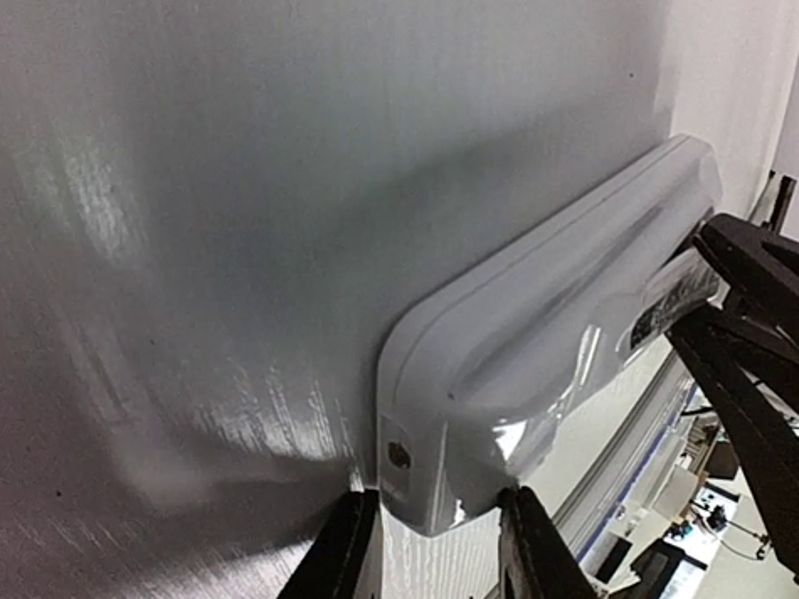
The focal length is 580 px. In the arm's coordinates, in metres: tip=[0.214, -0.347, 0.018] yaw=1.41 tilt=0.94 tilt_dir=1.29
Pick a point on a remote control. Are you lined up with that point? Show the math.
Remote control: at (555, 313)
Spot straight below the gripper: (437, 517)
Error right in the image ≈ 0.027 m
Error up in the image ≈ 0.032 m
Image right, in the arm's axes = (cos(yaw), sin(yaw)) = (cos(1.41), sin(1.41)) = (0.160, 0.987)
Image up, in the arm's axes = (-sin(yaw), cos(yaw)) = (-0.987, 0.160)
Move = error right × image right + error up × image up = 0.027 × (0.160, 0.987) + 0.032 × (-0.987, 0.160) = (-0.027, 0.032) m
Target = tip + move = (0.214, -0.347) + (-0.027, 0.032) = (0.187, -0.315) m
Distance to move = √((-0.027)² + 0.032²) = 0.042 m
Lined up (within 0.02 m)? 0.042 ≥ 0.02, so no
